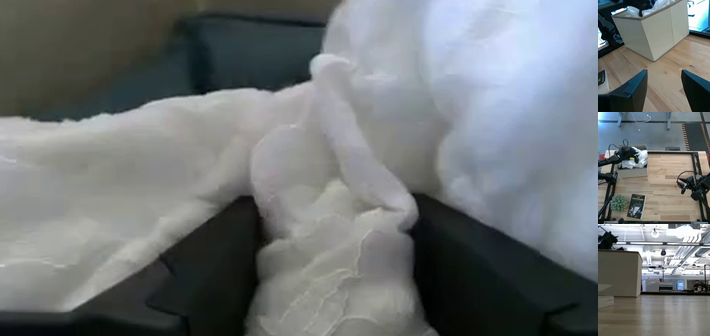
(1) Operator question: how far should I jog the arm left/right and up/down to center on the white garment at x=517, y=97? Round it. Answer in a sentence.
Solution: Move 0.03 m to the right and 0.03 m up to align with the white garment at x=517, y=97.
(2) Depth of the white garment at x=517, y=97 from the viewer? Round it. Tell me briefly.
Solution: Roughly 0.08 m from the viewpoint.
